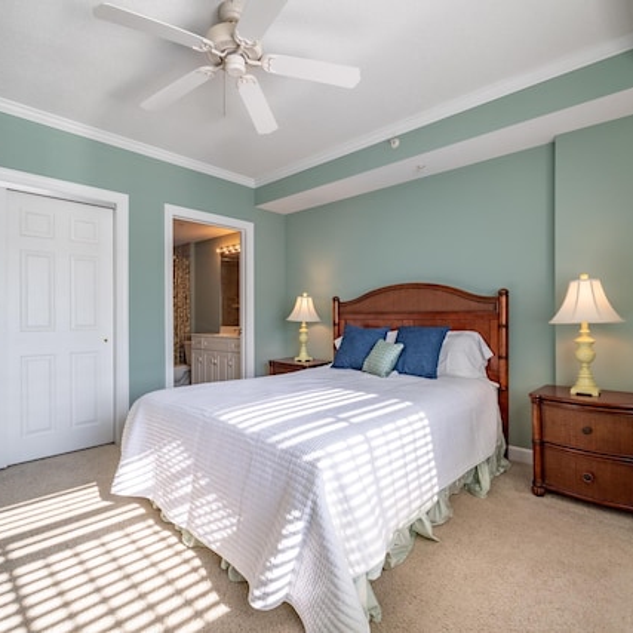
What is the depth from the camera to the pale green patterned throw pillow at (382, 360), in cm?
312.5
